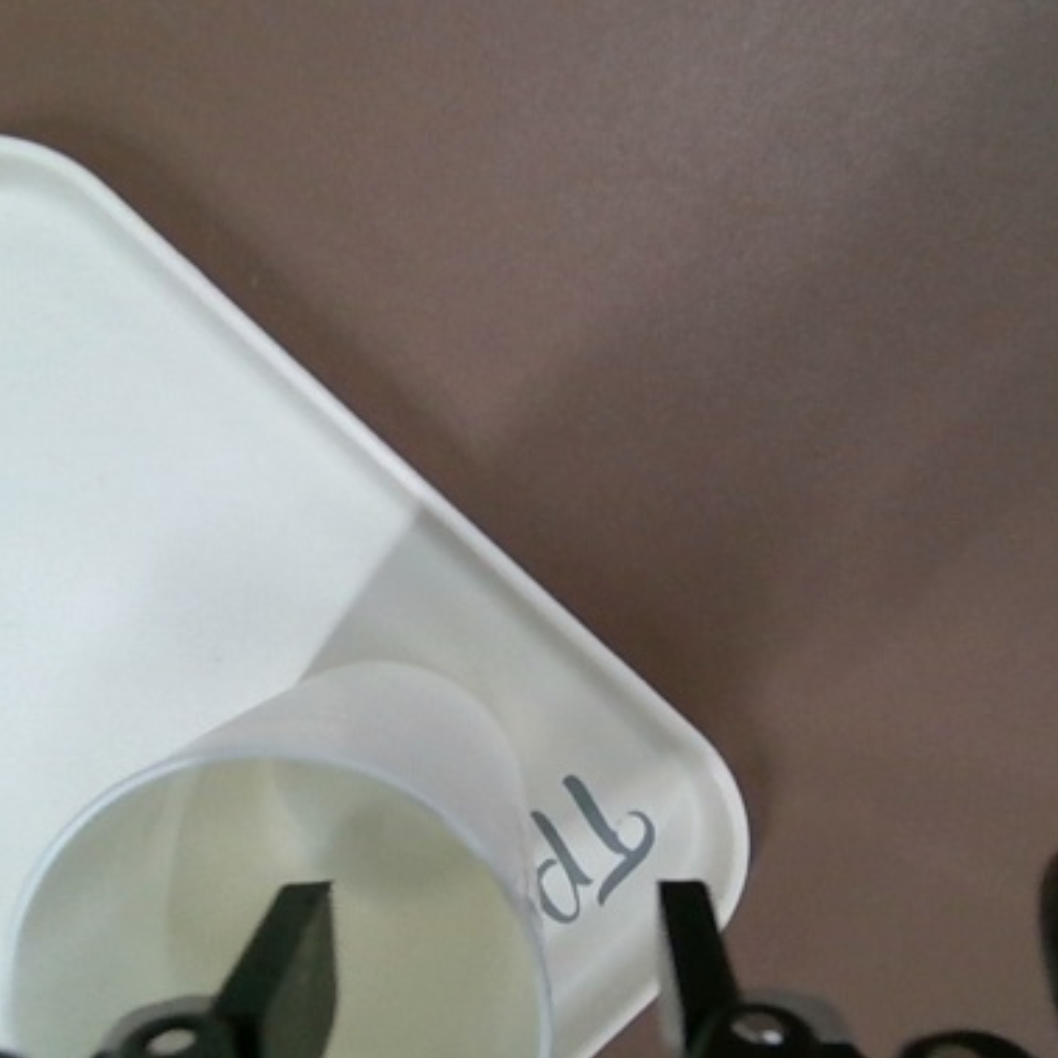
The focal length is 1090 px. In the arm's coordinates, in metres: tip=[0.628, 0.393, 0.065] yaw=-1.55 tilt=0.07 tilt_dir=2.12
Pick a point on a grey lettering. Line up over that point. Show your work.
Grey lettering: pixel (575, 843)
Spot straight below the gripper: (523, 799)
Offset right in the image ≈ 0.010 m
Offset up in the image ≈ -0.015 m
Image right, in the arm's axes = (cos(yaw), sin(yaw)) = (cos(-1.55), sin(-1.55)) = (0.021, -1.000)
Image up, in the arm's axes = (-sin(yaw), cos(yaw)) = (1.000, 0.021)
Move = offset right × image right + offset up × image up = 0.010 × (0.021, -1.000) + (-0.015) × (1.000, 0.021) = (-0.015, -0.010) m
Goal = tip + move = (0.628, 0.393) + (-0.015, -0.010) = (0.613, 0.383) m
Distance to move = √((-0.015)² + (-0.010)²) = 0.018 m
Lined up before moving (within 0.02 m)? 0.018 < 0.02, so yes
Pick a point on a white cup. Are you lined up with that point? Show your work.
White cup: pixel (418, 964)
Spot straight below the gripper: (523, 799)
Offset right in the image ≈ -0.020 m
Offset up in the image ≈ -0.031 m
Image right, in the arm's axes = (cos(yaw), sin(yaw)) = (cos(-1.55), sin(-1.55)) = (0.021, -1.000)
Image up, in the arm's axes = (-sin(yaw), cos(yaw)) = (1.000, 0.021)
Move = offset right × image right + offset up × image up = -0.020 × (0.021, -1.000) + (-0.031) × (1.000, 0.021) = (-0.031, 0.019) m
Goal = tip + move = (0.628, 0.393) + (-0.031, 0.019) = (0.597, 0.412) m
Distance to move = √((-0.031)² + 0.019²) = 0.036 m
Lined up (within 0.02 m)? 0.036 ≥ 0.02, so no
